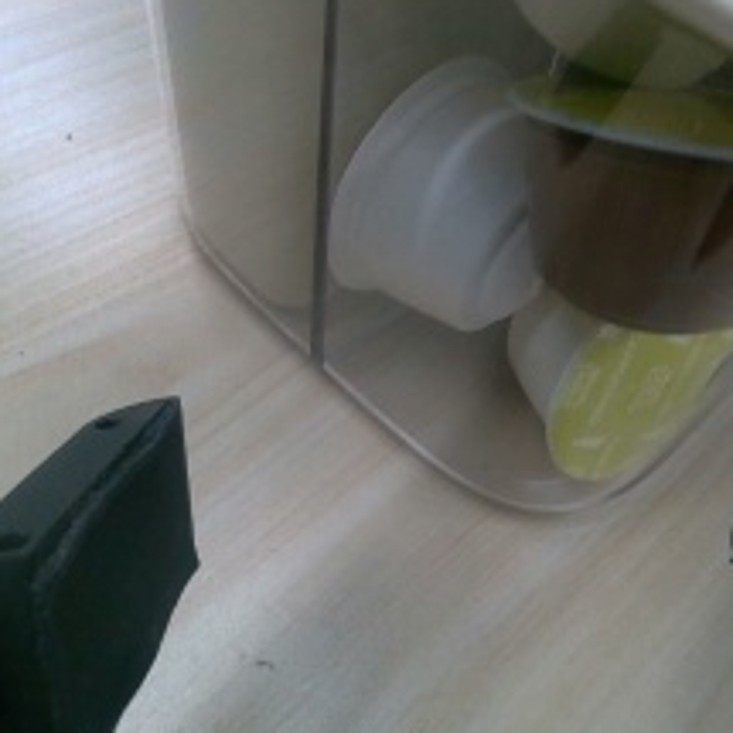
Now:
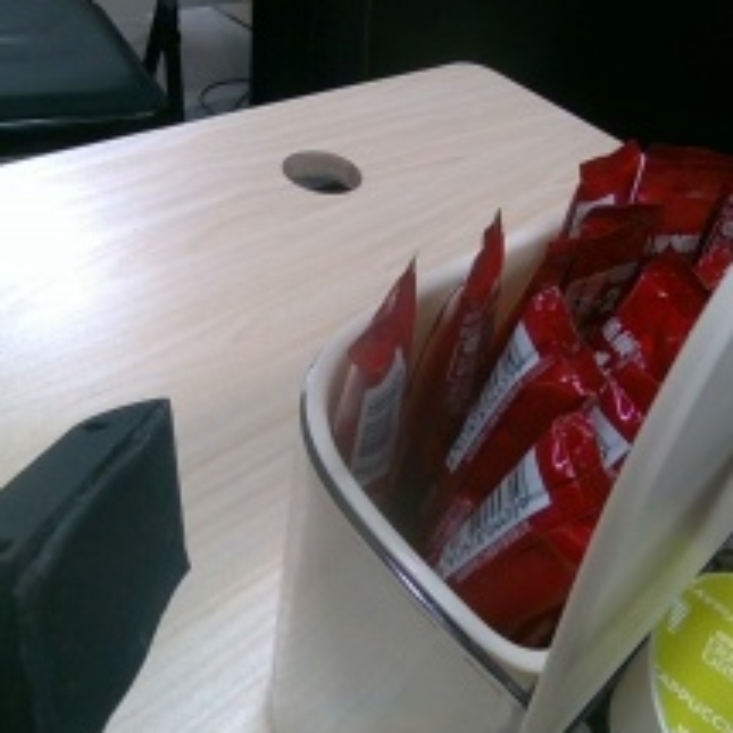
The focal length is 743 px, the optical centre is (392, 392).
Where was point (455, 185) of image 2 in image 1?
out of view
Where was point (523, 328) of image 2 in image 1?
out of view
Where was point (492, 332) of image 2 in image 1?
out of view
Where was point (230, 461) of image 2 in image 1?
[152, 28]
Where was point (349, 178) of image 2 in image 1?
out of view
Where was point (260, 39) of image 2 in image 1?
out of view
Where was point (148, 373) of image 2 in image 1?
out of view
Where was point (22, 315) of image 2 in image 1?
out of view
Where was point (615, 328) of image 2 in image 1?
out of view
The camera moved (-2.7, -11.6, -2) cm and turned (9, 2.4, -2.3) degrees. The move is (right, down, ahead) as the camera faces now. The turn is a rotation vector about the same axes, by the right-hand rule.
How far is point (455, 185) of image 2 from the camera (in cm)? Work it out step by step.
In image 1: out of view, so can't triangulate
Estimated depth ≈ 47.5 cm
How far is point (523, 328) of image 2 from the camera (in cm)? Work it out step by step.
In image 1: out of view, so can't triangulate
Estimated depth ≈ 14.0 cm
